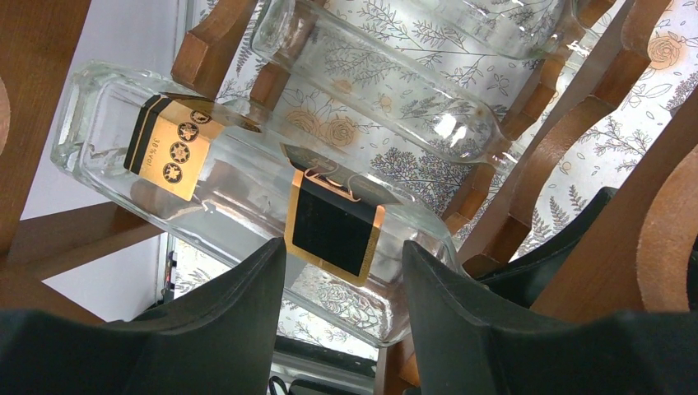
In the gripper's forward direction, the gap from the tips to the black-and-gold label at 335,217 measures 1.1 centimetres.
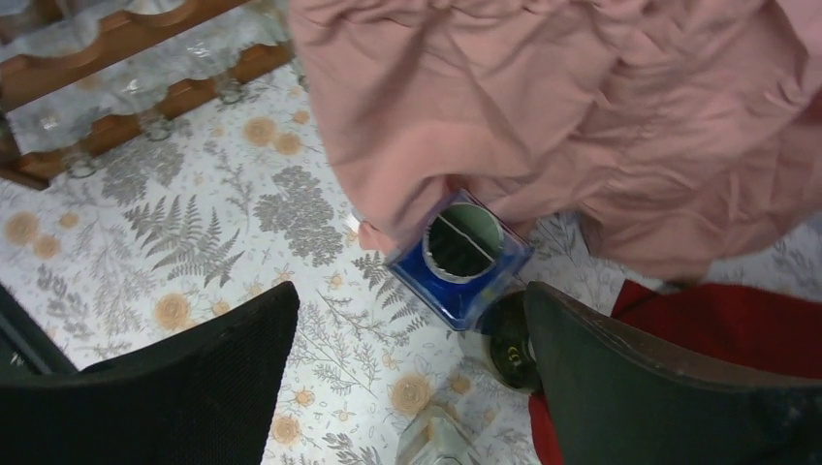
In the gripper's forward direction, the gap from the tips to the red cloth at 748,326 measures 8.7 centimetres.
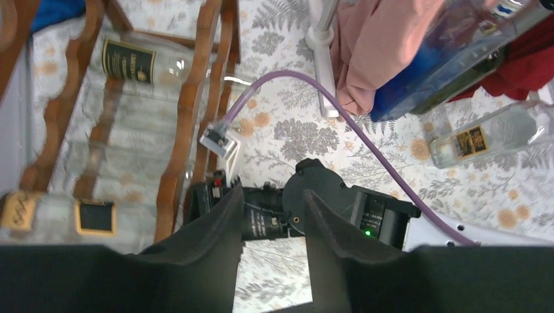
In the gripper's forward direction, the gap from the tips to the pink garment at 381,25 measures 28.4 centimetres.
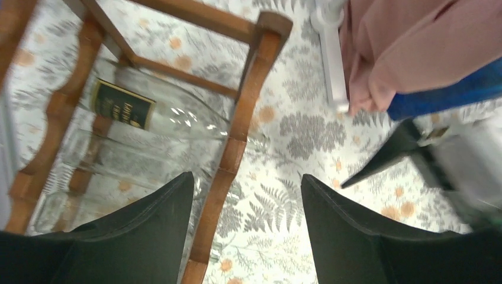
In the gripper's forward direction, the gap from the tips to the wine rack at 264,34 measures 12.3 centimetres.
